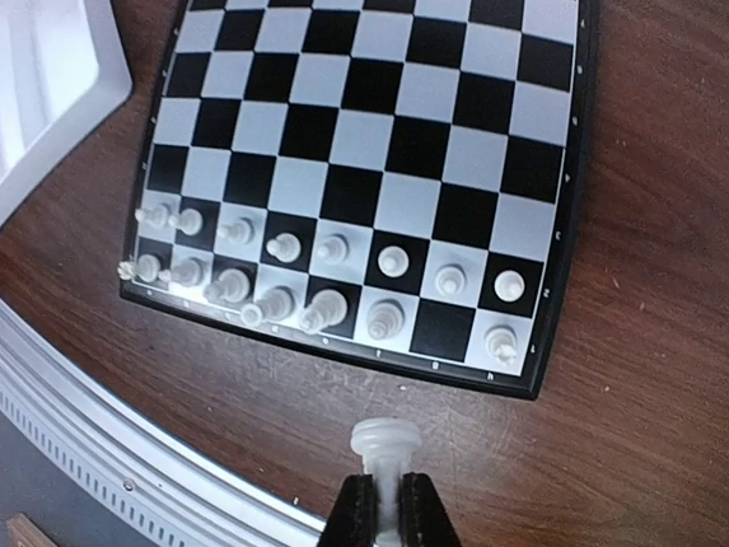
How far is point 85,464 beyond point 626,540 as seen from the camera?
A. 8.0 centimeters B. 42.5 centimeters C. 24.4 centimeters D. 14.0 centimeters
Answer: A.
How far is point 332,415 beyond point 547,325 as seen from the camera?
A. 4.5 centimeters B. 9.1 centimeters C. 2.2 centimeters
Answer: A.
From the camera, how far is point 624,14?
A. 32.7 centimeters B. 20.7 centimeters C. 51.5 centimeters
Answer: B.
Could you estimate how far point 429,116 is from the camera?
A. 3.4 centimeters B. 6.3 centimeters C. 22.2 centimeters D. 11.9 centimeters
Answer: C.
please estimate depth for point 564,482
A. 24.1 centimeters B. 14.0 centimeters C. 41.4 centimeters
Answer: A.
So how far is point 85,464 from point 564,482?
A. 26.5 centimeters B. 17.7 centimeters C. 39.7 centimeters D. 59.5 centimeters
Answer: C.
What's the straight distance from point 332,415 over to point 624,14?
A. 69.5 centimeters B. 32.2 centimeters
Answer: B.
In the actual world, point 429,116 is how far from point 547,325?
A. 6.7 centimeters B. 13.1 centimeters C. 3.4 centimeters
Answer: B.
